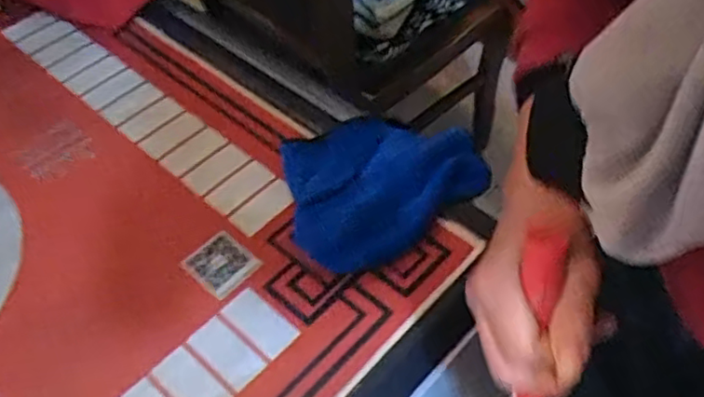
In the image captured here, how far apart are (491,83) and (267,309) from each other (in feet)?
3.536

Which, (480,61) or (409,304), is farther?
(480,61)

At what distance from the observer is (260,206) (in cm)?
62.9

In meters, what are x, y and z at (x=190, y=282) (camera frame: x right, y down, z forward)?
(-0.146, 0.076, 0.593)

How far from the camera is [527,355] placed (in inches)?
14.38

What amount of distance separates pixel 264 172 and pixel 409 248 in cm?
16.8

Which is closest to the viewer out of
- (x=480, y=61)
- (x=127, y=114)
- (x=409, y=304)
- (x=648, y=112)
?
(x=648, y=112)

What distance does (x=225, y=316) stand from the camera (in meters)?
0.550

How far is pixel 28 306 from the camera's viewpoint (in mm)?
581

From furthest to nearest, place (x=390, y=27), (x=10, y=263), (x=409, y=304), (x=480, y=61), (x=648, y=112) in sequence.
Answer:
(x=480, y=61), (x=390, y=27), (x=10, y=263), (x=409, y=304), (x=648, y=112)

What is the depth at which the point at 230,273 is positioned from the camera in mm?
573

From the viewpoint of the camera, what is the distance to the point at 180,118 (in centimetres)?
71.0

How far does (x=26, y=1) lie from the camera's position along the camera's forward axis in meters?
0.850

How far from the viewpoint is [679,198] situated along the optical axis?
291 mm

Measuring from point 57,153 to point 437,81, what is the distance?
87.4 centimetres

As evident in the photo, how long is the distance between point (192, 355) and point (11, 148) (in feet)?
1.096

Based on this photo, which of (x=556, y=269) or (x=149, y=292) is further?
(x=149, y=292)

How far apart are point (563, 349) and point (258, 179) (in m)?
0.368

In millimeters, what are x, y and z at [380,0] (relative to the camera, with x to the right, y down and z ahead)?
(48, -337, 1115)

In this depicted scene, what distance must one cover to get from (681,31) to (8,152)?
650 millimetres

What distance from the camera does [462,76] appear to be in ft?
4.673

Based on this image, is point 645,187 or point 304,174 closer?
point 645,187

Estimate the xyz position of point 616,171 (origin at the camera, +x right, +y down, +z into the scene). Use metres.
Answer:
(0.124, -0.012, 0.307)
